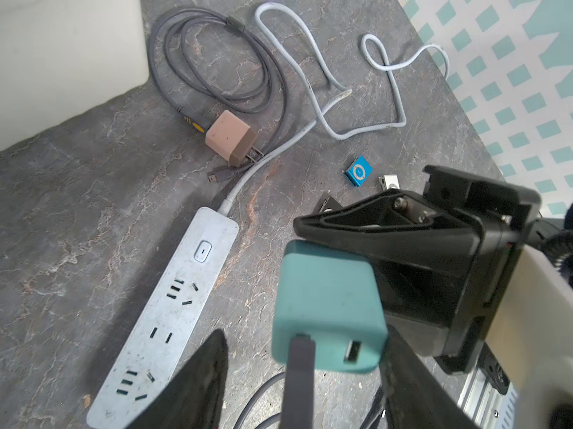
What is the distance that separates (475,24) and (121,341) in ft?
2.397

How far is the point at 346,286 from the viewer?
0.097 m

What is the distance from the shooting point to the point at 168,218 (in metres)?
0.253

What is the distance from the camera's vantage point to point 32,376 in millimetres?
201

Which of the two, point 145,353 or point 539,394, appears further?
point 145,353

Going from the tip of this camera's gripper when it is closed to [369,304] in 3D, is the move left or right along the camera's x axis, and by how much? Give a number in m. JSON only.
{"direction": "right", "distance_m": 0.026}

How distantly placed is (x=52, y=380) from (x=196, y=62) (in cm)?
31.7

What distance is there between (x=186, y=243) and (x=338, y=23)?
0.413m

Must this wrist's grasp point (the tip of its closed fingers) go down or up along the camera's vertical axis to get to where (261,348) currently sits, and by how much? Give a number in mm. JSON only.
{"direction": "down", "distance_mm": 87}

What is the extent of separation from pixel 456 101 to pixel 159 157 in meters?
0.585

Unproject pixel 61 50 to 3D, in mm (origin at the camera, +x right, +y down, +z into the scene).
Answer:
(-149, -102, 166)

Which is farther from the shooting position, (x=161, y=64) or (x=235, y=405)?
(x=161, y=64)

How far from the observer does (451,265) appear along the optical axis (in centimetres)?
10.6

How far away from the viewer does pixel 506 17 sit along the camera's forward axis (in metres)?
0.410

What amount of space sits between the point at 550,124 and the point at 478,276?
0.592 metres

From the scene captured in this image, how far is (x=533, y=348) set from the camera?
0.299ft

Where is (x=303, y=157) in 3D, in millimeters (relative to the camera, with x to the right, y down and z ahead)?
(24, -74, 326)

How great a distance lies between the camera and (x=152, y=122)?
0.262 m

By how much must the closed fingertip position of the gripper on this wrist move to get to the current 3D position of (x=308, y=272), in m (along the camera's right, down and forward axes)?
(0.004, -0.025, 0.004)

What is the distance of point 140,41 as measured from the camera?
0.210m

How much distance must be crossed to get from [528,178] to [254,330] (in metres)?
0.684

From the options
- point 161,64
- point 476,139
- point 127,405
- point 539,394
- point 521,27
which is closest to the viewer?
point 539,394

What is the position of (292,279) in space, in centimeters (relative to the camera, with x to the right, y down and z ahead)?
(0.3, 2.4, 9.7)

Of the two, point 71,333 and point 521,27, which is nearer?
point 71,333

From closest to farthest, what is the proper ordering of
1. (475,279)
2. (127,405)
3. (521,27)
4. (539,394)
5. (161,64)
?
(539,394), (475,279), (127,405), (161,64), (521,27)

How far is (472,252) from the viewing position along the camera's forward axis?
10.3 centimetres

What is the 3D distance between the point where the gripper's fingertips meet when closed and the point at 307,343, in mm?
19
